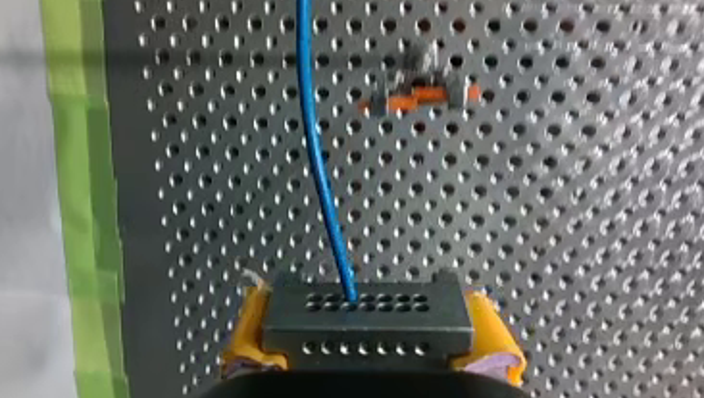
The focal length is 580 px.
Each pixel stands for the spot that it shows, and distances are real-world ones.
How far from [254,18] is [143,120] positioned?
99 mm

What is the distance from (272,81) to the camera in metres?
0.362

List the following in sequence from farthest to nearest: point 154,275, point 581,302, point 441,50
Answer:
1. point 154,275
2. point 581,302
3. point 441,50

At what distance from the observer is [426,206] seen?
0.376 metres

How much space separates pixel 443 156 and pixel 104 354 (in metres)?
0.297

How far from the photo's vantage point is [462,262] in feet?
1.263

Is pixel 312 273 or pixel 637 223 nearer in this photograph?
pixel 637 223

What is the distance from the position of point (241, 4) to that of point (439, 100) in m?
0.199

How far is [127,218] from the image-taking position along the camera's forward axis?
15.87 inches

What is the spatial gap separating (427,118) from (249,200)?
131 mm

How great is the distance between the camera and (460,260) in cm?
38.5

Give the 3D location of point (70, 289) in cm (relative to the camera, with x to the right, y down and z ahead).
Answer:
(-20.7, 6.7, 42.8)

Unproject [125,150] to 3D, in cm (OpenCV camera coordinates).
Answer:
(-14.9, -3.2, 38.8)

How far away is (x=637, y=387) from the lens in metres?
0.400

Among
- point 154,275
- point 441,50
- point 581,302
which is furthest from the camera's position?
point 154,275

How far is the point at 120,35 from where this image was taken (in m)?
0.365

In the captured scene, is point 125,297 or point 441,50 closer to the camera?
point 441,50

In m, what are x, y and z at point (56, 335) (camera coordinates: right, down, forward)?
(-0.226, 0.105, 0.443)

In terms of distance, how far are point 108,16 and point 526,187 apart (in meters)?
0.277

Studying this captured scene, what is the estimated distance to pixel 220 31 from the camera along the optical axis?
1.170ft

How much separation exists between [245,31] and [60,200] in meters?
0.179

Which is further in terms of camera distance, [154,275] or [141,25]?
[154,275]

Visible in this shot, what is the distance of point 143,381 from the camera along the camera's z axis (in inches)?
17.57
